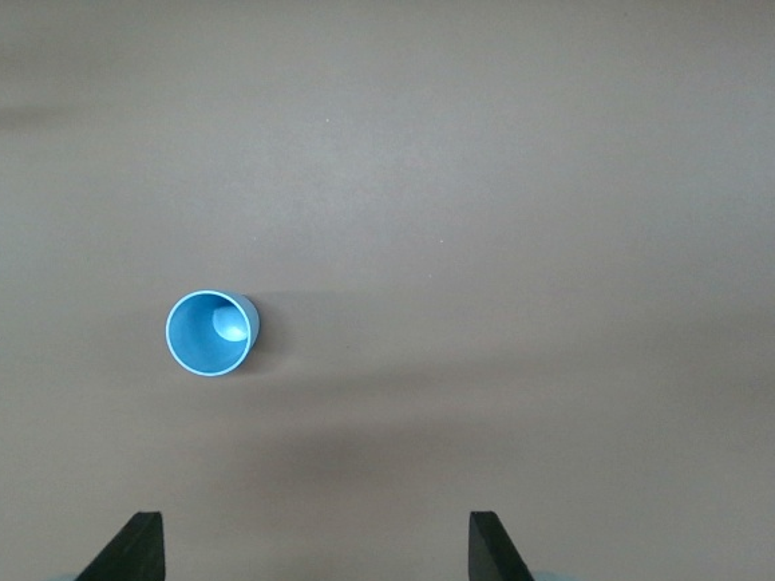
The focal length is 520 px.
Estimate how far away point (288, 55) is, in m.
0.54
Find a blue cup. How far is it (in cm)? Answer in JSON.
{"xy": [214, 324], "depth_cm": 57.5}
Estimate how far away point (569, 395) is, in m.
0.59
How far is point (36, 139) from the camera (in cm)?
55.0
